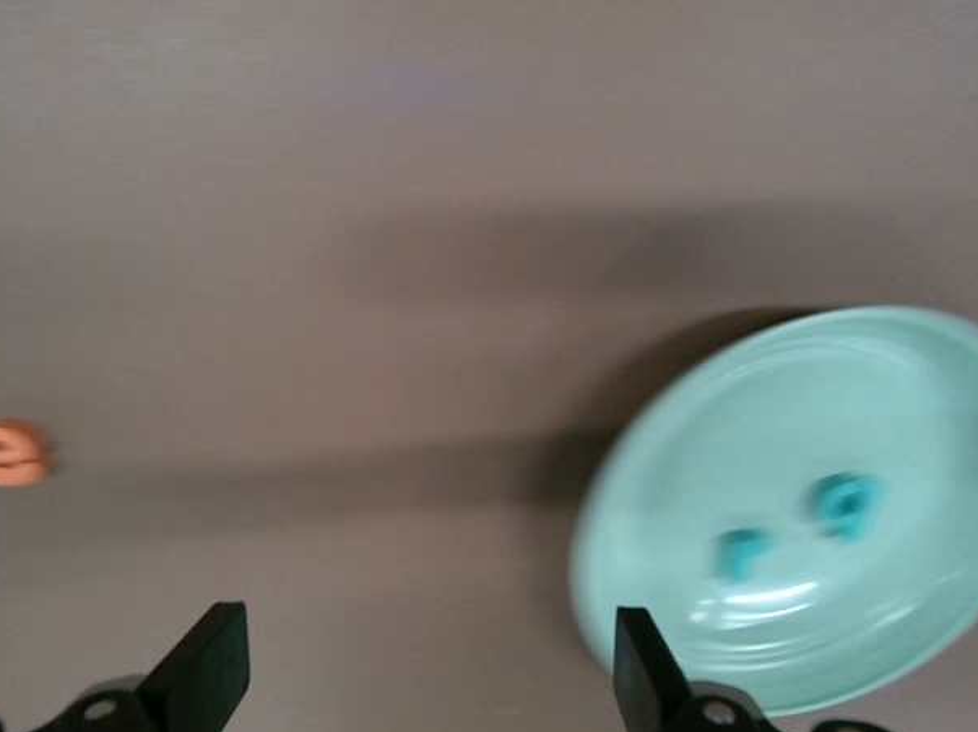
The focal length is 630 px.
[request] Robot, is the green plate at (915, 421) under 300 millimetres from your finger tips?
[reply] Yes.
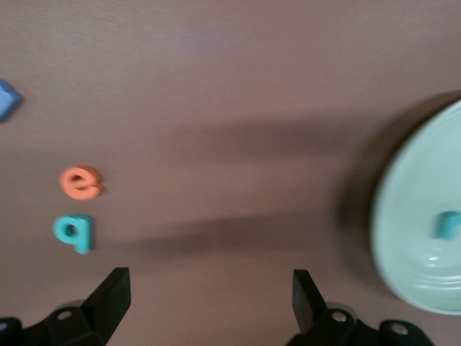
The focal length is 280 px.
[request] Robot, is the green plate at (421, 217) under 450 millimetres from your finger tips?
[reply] Yes.
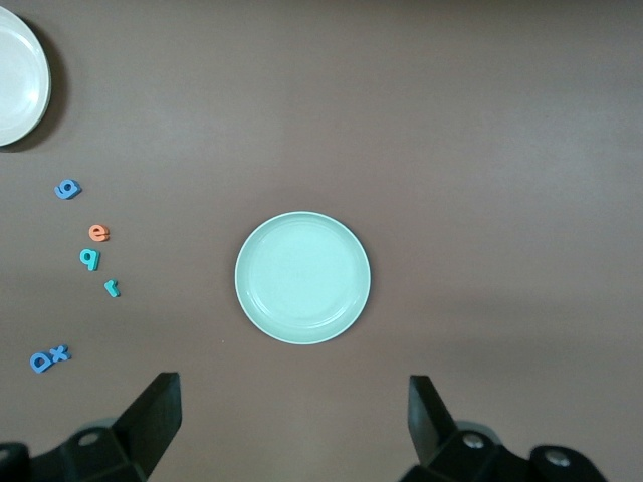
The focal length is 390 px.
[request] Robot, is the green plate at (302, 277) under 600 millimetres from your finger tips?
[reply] Yes.
